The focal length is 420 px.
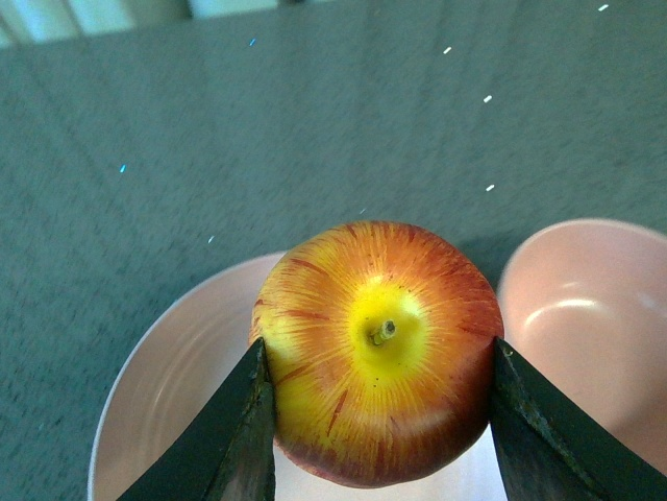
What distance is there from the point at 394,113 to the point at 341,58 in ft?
0.305

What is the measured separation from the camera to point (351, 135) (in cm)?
34.5

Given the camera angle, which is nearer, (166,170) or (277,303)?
(277,303)

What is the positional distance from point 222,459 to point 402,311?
50 mm

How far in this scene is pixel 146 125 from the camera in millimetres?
343

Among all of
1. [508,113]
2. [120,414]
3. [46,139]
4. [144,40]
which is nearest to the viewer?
[120,414]

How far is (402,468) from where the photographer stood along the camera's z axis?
8.5 cm

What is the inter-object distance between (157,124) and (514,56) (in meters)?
0.354

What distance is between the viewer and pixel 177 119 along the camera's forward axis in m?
0.349

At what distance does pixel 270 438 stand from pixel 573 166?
0.340 meters

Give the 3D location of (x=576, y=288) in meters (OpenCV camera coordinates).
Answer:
(0.150, 0.020, 0.254)

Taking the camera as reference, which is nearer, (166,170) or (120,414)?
(120,414)

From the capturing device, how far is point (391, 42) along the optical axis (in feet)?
1.400

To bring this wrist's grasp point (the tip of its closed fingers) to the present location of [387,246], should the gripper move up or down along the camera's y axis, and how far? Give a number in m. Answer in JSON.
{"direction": "up", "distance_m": 0.024}

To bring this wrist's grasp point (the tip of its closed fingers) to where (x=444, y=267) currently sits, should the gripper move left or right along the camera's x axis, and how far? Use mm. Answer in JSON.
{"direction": "right", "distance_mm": 18}

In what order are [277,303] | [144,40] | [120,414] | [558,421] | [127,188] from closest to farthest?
1. [558,421]
2. [277,303]
3. [120,414]
4. [127,188]
5. [144,40]

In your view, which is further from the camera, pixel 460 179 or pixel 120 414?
pixel 460 179

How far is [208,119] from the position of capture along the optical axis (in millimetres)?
350

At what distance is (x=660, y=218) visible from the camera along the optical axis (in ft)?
1.010

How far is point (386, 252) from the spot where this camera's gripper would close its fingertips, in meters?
0.023

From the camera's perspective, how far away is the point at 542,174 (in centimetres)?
32.8

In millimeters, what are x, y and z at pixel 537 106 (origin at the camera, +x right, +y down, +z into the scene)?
(186, -136, 377)

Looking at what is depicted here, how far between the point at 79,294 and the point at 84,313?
14 millimetres

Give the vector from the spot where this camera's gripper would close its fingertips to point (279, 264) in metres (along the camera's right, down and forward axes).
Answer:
(-0.022, -0.019, 0.003)

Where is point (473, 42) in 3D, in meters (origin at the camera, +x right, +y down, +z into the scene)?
(0.148, -0.225, 0.435)

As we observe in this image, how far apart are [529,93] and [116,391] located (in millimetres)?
409

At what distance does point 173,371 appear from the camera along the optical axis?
22.1cm
